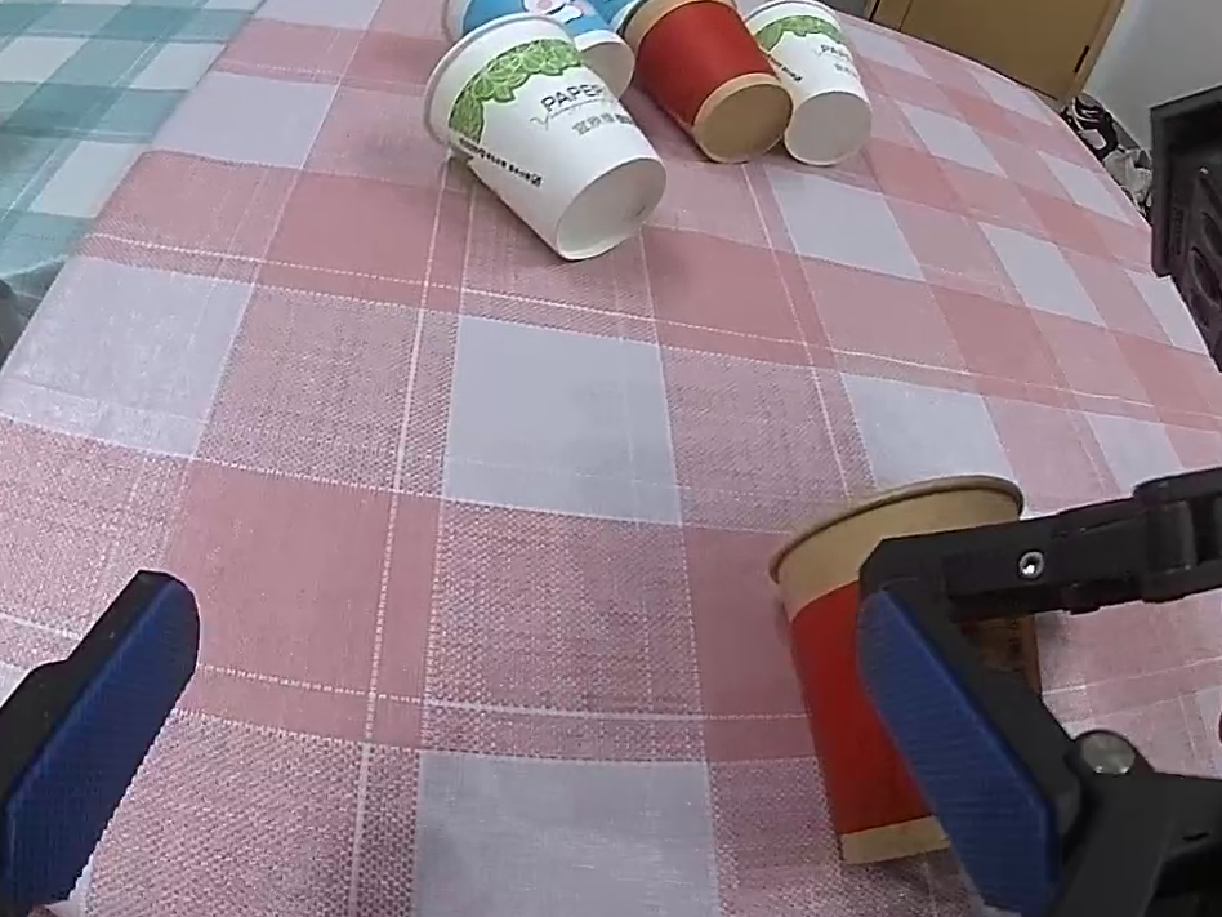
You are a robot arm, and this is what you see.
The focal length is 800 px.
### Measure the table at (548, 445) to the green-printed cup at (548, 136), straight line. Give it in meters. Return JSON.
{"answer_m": 0.127}

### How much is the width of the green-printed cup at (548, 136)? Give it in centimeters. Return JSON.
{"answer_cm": 6.7}

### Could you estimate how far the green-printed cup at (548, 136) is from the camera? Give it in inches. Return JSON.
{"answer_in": 12.4}

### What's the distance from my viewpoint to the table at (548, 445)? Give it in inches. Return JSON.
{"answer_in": 10.8}

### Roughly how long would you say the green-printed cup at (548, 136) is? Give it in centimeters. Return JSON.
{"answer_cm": 11.5}

